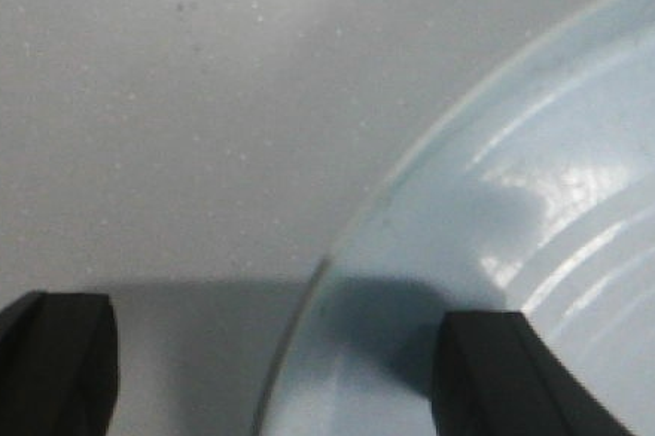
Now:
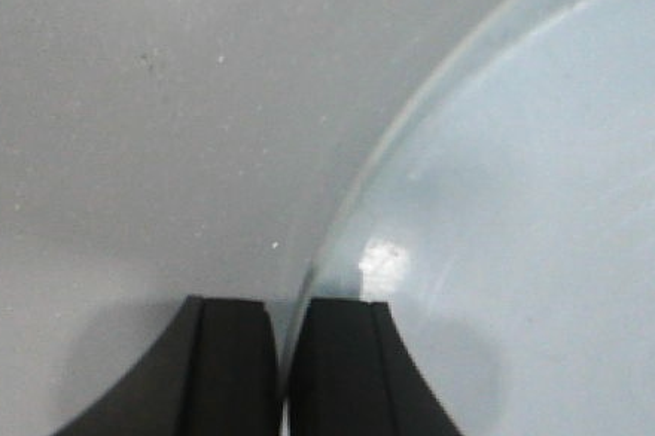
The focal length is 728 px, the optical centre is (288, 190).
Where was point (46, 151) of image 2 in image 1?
[52, 106]
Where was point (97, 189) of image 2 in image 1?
[112, 153]
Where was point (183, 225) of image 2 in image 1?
[215, 197]
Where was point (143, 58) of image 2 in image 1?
out of view
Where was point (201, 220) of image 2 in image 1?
[236, 192]
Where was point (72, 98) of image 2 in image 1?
[82, 42]
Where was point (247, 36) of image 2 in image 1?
out of view
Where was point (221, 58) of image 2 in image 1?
out of view
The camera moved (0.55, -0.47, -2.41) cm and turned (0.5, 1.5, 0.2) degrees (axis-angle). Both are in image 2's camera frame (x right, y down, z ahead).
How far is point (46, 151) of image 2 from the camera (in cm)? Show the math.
Match in image 1: (52, 106)
Lens distortion: small
Corrected for the turn = (52, 106) rotated by (-0.5, -1.5, -0.2) degrees = (31, 113)
Parallax in y = 113 − 151 = -38 px
Pixels from centre = 113 − 190 = -77 px
Depth = (focal length × move down − pixels from centre × move ahead) / parallax = (728 × (-0.47) − (-77) × (-2.41)) / (-38) = (-342.16 − 185.57) / (-38) = -527.73 / (-38) = 13.9 cm
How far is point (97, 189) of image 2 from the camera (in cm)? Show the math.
Match in image 1: (112, 153)
Lens distortion: small
Corrected for the turn = (112, 153) rotated by (-0.5, -1.5, -0.2) degrees = (92, 160)
Parallax in y = 160 − 189 = -29 px
Pixels from centre = 160 − 190 = -30 px
Depth = (focal length × move down − pixels from centre × move ahead) / parallax = (728 × (-0.47) − (-30) × (-2.41)) / (-29) = (-342.16 − 72.3) / (-29) = -414.46 / (-29) = 14.3 cm
